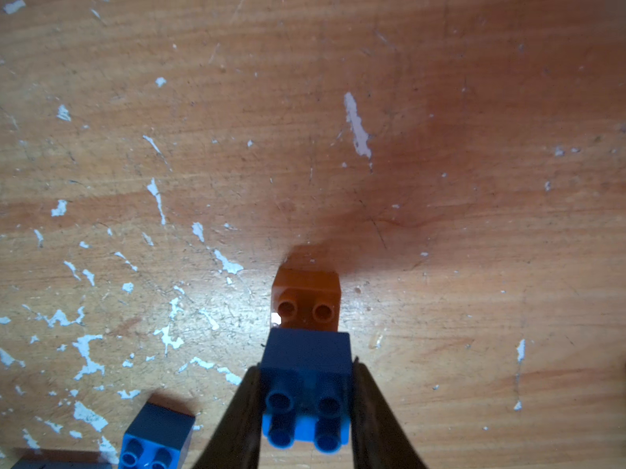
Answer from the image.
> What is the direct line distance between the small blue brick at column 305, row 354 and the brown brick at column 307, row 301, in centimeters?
Roughly 2.9cm
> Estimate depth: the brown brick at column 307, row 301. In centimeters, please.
Roughly 12.0cm
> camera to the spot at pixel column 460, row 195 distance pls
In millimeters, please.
Roughly 128mm
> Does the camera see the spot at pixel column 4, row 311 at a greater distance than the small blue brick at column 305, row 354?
Yes
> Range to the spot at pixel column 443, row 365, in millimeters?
Roughly 149mm
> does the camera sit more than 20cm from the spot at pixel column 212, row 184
No
